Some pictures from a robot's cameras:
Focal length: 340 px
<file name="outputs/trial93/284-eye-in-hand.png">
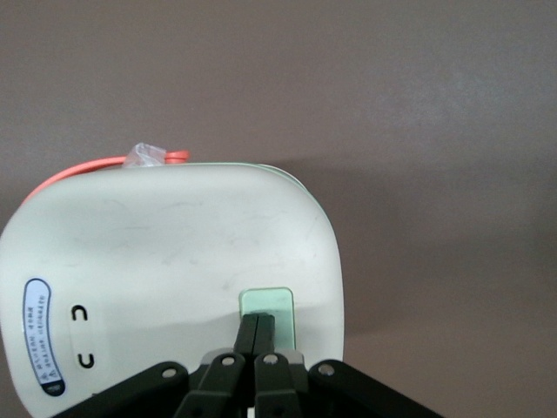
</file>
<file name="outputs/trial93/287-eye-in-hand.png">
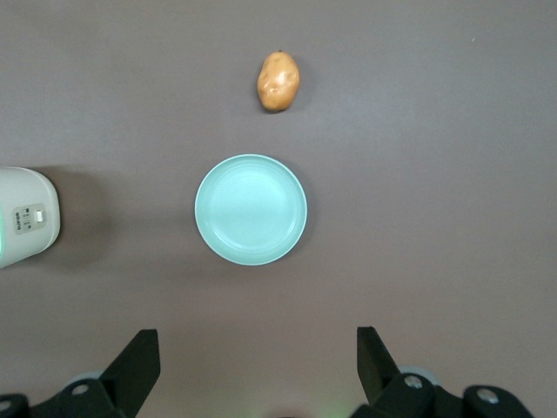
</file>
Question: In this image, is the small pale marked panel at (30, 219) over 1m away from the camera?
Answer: no

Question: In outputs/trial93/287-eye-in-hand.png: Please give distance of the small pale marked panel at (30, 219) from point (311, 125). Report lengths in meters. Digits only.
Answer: 0.489

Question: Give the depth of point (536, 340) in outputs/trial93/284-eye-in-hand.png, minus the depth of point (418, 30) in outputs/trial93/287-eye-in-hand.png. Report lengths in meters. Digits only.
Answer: -0.214

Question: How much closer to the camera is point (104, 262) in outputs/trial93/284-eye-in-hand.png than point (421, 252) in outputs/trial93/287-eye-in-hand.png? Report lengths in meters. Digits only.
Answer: 0.460

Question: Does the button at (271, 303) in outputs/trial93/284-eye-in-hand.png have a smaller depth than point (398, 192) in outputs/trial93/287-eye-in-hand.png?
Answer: yes

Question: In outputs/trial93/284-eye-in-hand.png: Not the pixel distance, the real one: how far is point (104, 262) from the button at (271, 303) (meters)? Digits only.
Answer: 0.082

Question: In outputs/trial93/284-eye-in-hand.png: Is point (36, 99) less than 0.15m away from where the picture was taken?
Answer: no

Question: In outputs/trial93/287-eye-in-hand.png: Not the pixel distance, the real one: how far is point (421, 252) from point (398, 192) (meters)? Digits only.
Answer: 0.122

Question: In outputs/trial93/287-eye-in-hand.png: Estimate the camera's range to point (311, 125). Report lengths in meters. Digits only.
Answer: 0.589

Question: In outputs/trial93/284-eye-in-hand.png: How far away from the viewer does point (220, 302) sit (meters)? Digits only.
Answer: 0.161

